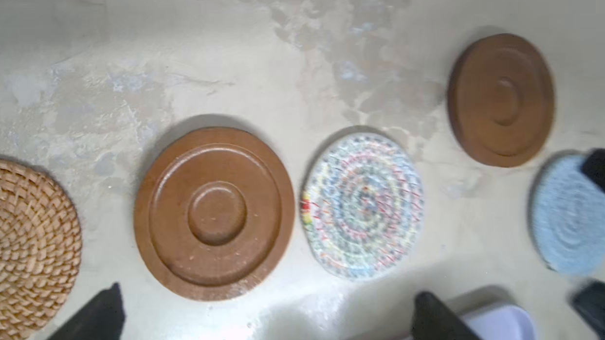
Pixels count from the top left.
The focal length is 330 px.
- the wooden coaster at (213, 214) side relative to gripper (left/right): left
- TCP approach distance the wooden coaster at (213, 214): 4.3in
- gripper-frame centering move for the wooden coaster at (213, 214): 1.5in left, then 2.4in down
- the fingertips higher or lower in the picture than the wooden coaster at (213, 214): lower
